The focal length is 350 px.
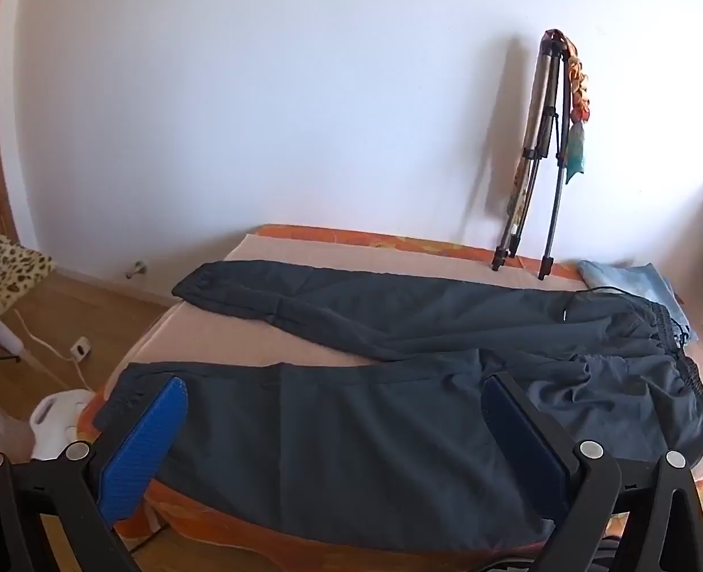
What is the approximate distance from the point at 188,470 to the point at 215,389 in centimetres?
10.9

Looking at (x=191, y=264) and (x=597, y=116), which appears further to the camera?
(x=191, y=264)

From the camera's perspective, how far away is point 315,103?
680mm

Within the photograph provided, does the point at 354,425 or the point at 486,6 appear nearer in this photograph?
the point at 354,425

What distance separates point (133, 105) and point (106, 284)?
2.304 feet

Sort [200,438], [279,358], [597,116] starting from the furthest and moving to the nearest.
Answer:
[597,116]
[279,358]
[200,438]

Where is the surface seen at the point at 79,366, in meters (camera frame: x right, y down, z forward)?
(-0.791, 0.247, 0.778)

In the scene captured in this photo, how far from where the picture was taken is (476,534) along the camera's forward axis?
241mm

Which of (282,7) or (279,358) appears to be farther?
(282,7)

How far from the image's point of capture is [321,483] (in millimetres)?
289

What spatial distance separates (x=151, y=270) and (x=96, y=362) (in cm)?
35.7

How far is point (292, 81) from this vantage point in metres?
0.660

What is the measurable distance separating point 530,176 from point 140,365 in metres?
0.770

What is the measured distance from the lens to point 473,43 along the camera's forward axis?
55.2 centimetres

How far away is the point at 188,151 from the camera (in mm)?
786

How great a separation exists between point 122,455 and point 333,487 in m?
0.268

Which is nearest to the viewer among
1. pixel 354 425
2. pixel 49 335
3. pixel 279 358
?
pixel 354 425

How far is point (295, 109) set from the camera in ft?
2.274

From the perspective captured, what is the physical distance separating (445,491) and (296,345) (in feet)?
0.883

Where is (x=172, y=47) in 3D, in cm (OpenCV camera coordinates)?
(-44.3, -59.6, 64.2)

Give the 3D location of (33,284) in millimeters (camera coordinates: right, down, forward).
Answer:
(-530, 3, 405)

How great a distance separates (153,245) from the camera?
963mm

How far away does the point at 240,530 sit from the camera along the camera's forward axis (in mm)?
264
